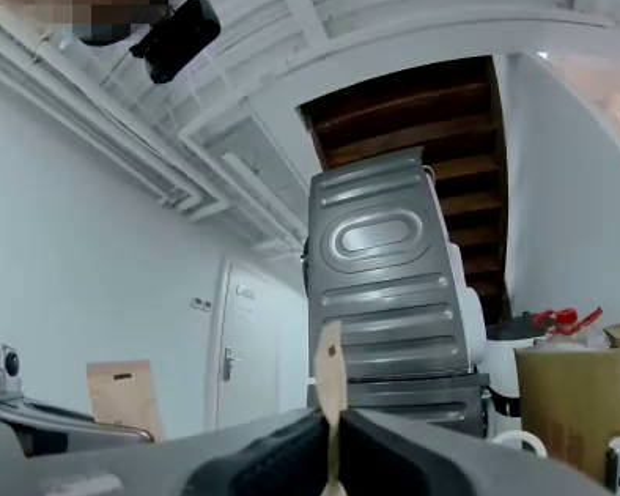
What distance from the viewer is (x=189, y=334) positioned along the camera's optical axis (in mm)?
1901

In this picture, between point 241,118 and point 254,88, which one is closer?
point 254,88

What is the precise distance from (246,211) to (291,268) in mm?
1541

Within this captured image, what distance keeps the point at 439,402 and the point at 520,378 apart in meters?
0.415

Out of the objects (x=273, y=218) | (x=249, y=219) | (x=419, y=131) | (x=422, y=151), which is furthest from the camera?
(x=249, y=219)

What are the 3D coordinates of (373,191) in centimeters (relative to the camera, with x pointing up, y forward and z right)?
(21.7, 88.3, 23.5)

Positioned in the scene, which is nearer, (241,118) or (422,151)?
(422,151)

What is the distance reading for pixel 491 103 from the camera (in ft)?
4.117

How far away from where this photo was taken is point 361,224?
83.9 centimetres

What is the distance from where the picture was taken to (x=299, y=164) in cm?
188.2

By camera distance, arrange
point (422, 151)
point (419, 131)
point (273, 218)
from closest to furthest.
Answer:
point (422, 151), point (419, 131), point (273, 218)

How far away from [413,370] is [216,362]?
2.016 metres

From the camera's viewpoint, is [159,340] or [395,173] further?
[159,340]

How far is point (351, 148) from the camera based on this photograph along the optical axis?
170.3 centimetres

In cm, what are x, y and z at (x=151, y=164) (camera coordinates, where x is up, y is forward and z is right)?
(66.5, 166.3, -119.5)

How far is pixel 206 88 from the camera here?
61.02 inches

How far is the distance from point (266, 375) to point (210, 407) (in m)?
0.879

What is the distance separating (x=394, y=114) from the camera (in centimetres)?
149.8

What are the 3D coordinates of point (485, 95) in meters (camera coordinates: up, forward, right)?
(1.071, 1.258, 1.116)

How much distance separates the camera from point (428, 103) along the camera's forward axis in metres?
1.395

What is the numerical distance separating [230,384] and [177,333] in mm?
768

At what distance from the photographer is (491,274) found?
1.902 meters

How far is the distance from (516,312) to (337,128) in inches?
85.86
